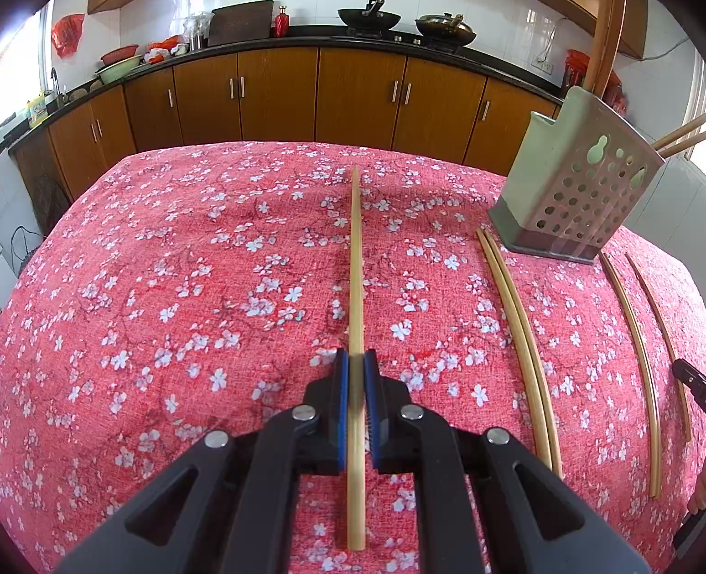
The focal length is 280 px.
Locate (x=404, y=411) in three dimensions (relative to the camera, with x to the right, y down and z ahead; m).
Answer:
(0.016, 0.038, 0.078)

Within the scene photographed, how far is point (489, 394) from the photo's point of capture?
0.12m

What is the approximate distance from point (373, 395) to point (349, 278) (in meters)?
0.08

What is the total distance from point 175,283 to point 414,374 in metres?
0.15

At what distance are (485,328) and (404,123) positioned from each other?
1.29 metres

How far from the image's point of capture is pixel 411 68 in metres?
0.93

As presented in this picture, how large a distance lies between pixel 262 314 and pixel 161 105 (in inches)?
64.71

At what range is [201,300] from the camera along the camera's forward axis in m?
0.14

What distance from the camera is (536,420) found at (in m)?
0.11

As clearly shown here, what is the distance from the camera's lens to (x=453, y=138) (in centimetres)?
118.1

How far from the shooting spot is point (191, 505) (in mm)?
40

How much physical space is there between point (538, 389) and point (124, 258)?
0.28 meters

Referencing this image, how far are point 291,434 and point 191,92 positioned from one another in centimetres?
158.7

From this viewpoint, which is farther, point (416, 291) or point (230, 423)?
point (416, 291)

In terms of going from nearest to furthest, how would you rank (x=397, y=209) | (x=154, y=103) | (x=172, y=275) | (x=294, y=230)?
(x=172, y=275), (x=294, y=230), (x=397, y=209), (x=154, y=103)

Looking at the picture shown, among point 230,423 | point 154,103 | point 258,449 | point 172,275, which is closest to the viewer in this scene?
point 258,449

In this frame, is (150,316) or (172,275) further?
(172,275)

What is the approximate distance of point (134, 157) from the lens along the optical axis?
25.7 cm

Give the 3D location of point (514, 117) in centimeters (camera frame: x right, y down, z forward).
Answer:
(79.4, -84.1, 102.6)

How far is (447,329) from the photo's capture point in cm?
14.7

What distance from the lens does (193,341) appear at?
0.409ft

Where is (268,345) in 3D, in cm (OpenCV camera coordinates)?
(-4.1, 2.8, 12.9)

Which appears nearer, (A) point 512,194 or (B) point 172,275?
(B) point 172,275
